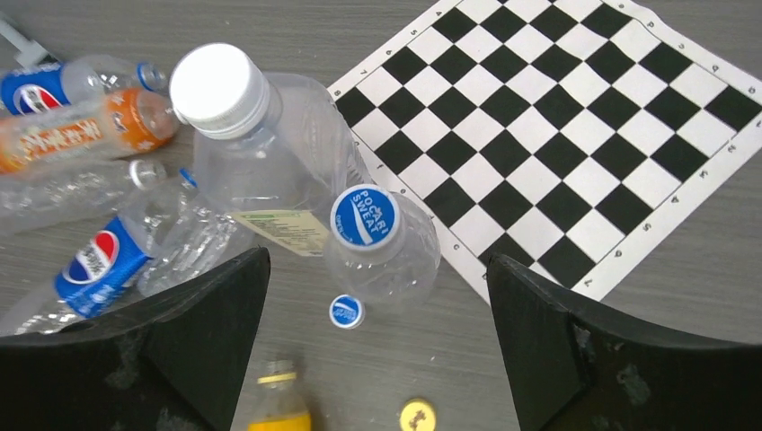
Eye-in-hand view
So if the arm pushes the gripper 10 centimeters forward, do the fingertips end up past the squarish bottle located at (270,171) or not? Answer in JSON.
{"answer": true}

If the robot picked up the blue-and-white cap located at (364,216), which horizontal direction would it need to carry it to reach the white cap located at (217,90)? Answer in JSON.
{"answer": "left"}

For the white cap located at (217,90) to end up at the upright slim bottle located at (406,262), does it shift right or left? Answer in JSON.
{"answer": "right"}

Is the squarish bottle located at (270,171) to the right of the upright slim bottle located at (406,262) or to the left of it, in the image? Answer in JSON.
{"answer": "left"}

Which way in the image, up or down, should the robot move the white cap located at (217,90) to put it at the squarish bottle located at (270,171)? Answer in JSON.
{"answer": "down"}

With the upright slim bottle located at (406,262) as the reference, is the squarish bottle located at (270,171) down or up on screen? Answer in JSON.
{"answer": "up"}

